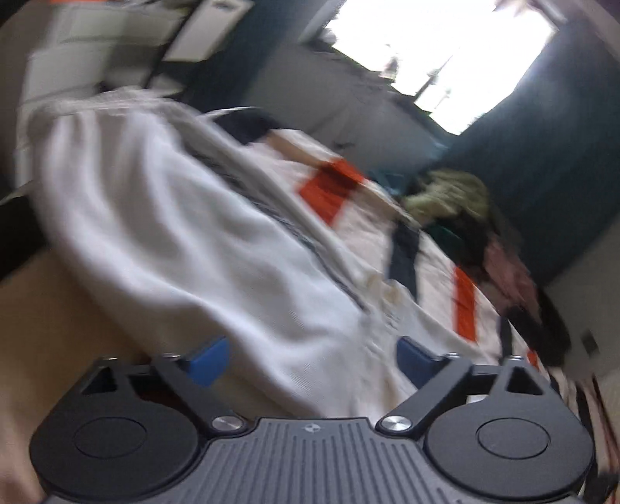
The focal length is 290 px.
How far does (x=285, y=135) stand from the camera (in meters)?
0.518

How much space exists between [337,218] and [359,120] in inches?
51.44

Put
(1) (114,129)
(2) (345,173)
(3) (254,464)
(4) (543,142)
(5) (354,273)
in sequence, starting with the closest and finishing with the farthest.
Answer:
1. (3) (254,464)
2. (1) (114,129)
3. (5) (354,273)
4. (2) (345,173)
5. (4) (543,142)

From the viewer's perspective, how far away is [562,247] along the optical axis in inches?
61.41

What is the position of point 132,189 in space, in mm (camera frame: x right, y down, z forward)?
(-143, -64, 188)

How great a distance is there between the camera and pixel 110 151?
0.176 meters

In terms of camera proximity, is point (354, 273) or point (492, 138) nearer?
point (354, 273)

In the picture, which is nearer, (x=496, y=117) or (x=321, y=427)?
(x=321, y=427)

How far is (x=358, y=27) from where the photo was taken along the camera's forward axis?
1.307 meters

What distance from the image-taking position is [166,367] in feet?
0.283

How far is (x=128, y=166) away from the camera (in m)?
0.188

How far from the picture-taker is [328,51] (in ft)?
4.518

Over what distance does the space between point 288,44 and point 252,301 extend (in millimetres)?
1777

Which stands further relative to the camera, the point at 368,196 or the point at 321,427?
the point at 368,196

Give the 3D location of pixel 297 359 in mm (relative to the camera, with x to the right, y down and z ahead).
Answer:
(-13, 66, 211)

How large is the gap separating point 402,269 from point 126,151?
47.7cm

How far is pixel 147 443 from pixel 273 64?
1897 mm

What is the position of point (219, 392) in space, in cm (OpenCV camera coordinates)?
(-6.6, 8.5, 18.2)

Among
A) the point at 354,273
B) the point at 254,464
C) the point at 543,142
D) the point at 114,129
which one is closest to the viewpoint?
the point at 254,464

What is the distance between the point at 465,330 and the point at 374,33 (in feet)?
5.825

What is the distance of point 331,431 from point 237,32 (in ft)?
6.170

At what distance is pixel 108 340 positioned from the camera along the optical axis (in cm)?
15.1

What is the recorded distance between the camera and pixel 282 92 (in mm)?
1508
